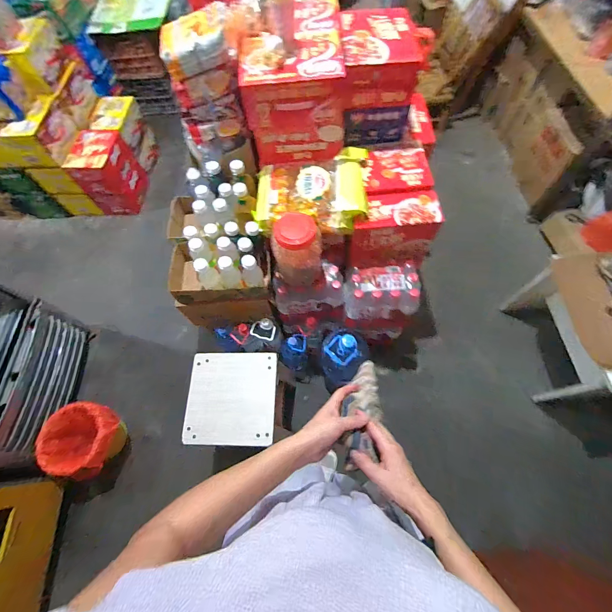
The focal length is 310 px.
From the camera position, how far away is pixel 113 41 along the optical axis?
1.817m

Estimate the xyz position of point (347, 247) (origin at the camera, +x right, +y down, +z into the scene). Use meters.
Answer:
(0.150, -0.214, 1.121)

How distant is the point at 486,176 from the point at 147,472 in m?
2.482

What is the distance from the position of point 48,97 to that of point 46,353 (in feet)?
3.975

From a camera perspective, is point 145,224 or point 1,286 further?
point 145,224

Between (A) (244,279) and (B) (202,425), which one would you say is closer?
(B) (202,425)

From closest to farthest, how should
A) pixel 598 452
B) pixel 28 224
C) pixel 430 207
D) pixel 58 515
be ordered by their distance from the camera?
pixel 430 207, pixel 58 515, pixel 598 452, pixel 28 224

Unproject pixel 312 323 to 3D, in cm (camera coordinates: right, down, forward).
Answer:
(2.3, 6.7, 119.0)

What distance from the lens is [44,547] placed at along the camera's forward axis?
108.3 centimetres

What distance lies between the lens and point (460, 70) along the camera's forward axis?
1870 mm

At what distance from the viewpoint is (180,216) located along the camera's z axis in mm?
1179

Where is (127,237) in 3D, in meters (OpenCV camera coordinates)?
(-1.036, -0.396, 1.788)

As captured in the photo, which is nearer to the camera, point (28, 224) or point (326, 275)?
point (326, 275)

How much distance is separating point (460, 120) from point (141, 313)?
2351 mm

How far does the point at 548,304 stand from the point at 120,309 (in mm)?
2162

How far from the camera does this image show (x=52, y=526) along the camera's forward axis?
3.651 ft

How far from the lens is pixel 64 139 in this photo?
145.1 centimetres

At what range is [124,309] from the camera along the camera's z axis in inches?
70.49

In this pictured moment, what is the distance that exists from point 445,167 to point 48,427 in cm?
262.7

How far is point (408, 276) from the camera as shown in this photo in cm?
107.0

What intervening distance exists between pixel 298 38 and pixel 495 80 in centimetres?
177.8

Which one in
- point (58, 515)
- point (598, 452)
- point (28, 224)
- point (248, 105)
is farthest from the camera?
point (28, 224)

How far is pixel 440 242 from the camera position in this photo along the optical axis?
232.4 centimetres
